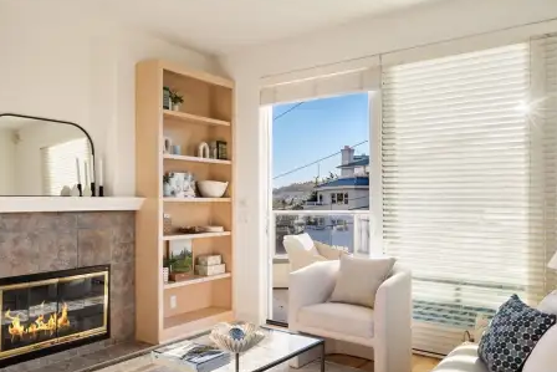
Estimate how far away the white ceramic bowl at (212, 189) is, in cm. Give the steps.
Endpoints: (197, 185), (228, 185)
Real size ~ 30.5 cm
Size in pixels = 228 - 197 = 31 px
Focal length ~ 500 px
Distance from the camera = focal length * real size / size in pixels = 500 * 30.5 / 31 = 491.9 cm
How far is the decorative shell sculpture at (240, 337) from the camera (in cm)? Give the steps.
Endpoints: (209, 337), (264, 337)
Real size ~ 29.1 cm
Size in pixels = 264 - 209 = 55 px
Distance from the camera = focal length * real size / size in pixels = 500 * 29.1 / 55 = 264.5 cm
